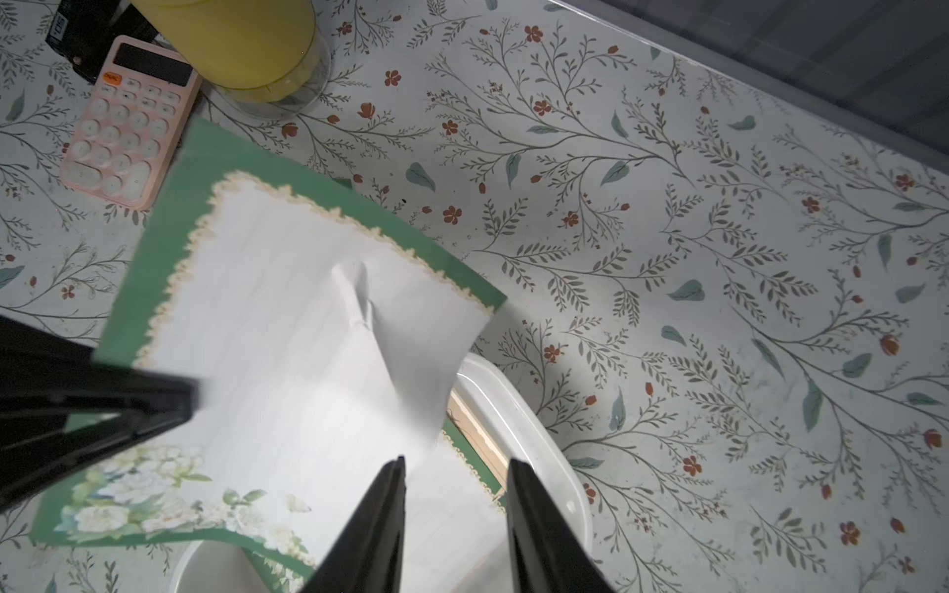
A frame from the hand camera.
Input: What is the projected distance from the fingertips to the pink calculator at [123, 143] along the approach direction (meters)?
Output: 0.252 m.
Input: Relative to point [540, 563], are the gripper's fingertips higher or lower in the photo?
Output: Higher.
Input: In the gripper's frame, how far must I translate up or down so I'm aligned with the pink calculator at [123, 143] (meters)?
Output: Up 0.066 m.
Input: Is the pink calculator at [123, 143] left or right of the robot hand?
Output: Left.
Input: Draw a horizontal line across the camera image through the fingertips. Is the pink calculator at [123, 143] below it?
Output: No.
